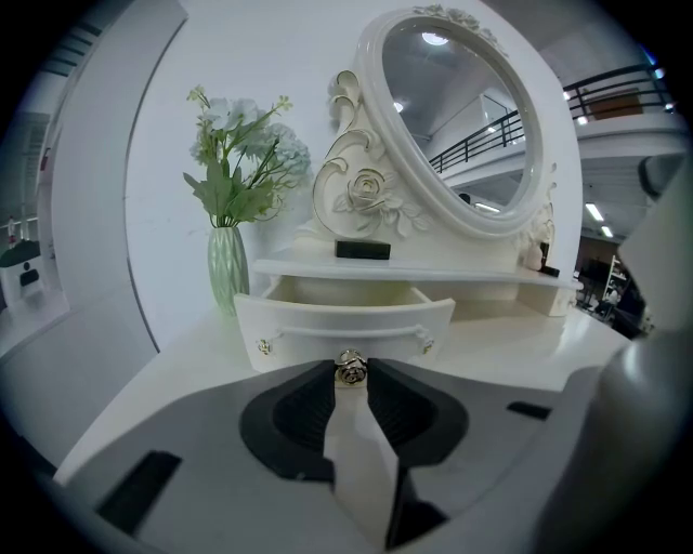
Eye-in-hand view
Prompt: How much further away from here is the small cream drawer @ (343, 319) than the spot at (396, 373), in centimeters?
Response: about 2.6 centimeters

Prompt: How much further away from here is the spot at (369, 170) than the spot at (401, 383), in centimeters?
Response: about 15.4 centimeters

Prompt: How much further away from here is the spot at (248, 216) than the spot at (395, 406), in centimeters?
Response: about 11.7 centimeters

